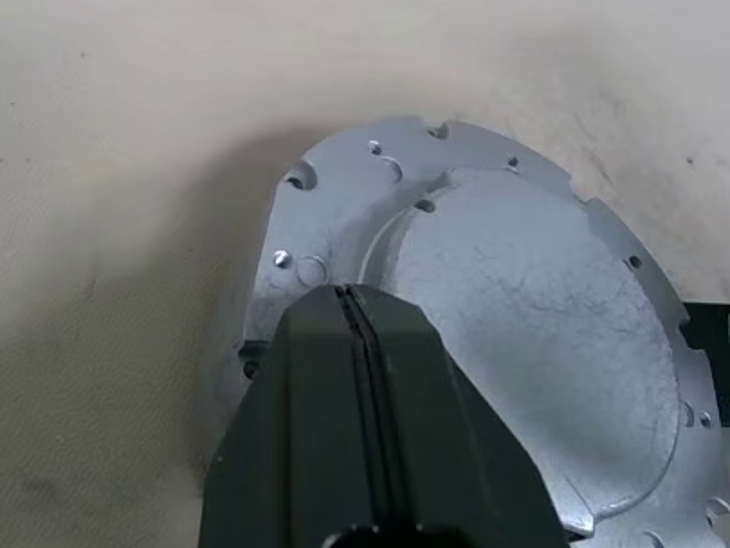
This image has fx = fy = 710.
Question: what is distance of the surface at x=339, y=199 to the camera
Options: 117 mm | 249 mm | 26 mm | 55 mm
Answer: 117 mm

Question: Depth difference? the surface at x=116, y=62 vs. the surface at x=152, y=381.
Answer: 22 mm

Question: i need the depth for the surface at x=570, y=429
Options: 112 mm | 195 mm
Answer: 112 mm

